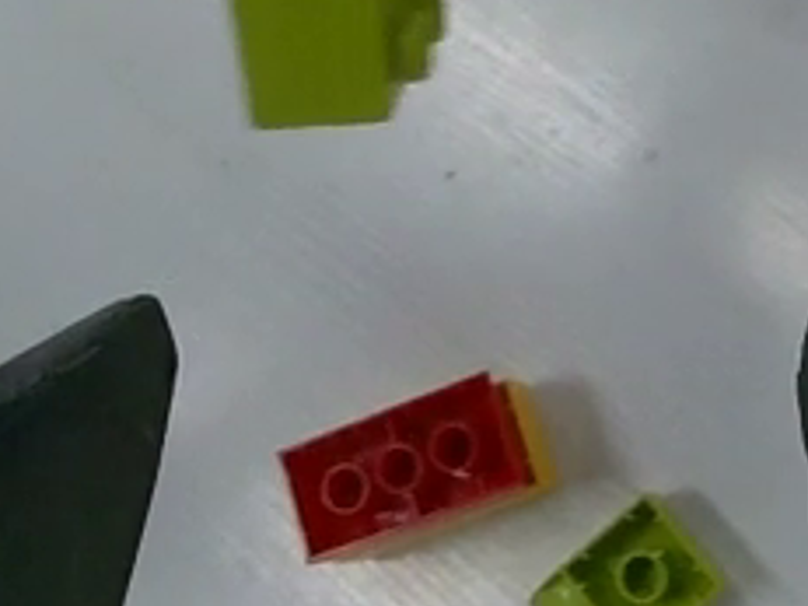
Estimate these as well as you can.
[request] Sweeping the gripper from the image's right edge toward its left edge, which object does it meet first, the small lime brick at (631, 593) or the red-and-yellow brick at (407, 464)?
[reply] the small lime brick
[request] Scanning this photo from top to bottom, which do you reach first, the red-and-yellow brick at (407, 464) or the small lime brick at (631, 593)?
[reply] the red-and-yellow brick
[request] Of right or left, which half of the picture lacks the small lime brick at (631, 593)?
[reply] left
